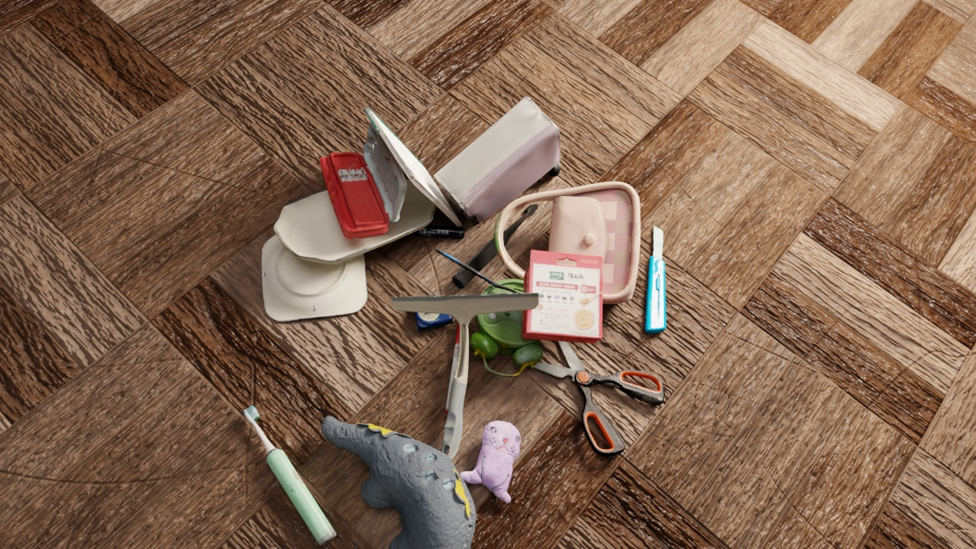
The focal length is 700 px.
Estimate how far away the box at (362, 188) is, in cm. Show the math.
Edge pixels: (371, 124), (371, 237)
True span parallel to the image plane ≈ 18.0 cm
Span in pixels = 237 - 124 = 113 px
Distance from the camera = focal length × true span / span in pixels = 700 × 18.0 / 113 = 111.5 cm
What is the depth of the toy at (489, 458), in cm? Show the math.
Edge pixels: (507, 421), (474, 484)
True span parallel to the image plane ≈ 10.1 cm
Span in pixels = √((507 - 474)² + (484 - 421)²) = 71 px
Distance from the camera = focal length × true span / span in pixels = 700 × 10.1 / 71 = 99.6 cm
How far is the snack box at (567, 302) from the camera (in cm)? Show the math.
Edge pixels: (563, 252), (563, 341)
True span parallel to the image plane ≈ 13.2 cm
Span in pixels = 341 - 252 = 89 px
Distance from the camera = focal length × true span / span in pixels = 700 × 13.2 / 89 = 103.8 cm
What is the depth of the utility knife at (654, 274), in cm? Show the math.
Edge pixels: (660, 228), (654, 334)
True span parallel to the image plane ≈ 17.8 cm
Span in pixels = √((660 - 654)² + (334 - 228)²) = 106 px
Distance from the camera = focal length × true span / span in pixels = 700 × 17.8 / 106 = 117.5 cm
